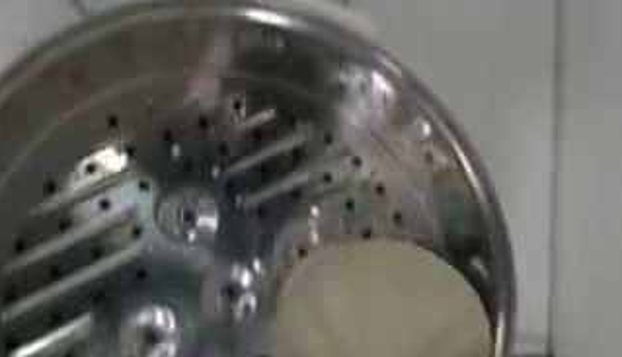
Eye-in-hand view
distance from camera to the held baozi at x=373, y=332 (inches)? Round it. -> 9
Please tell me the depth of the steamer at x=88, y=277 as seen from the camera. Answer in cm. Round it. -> 37
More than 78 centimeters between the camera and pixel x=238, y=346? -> no
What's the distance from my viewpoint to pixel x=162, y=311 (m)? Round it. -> 0.37
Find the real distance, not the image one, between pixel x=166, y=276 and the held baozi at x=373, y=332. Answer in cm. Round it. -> 19
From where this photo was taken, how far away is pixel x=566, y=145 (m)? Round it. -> 0.64
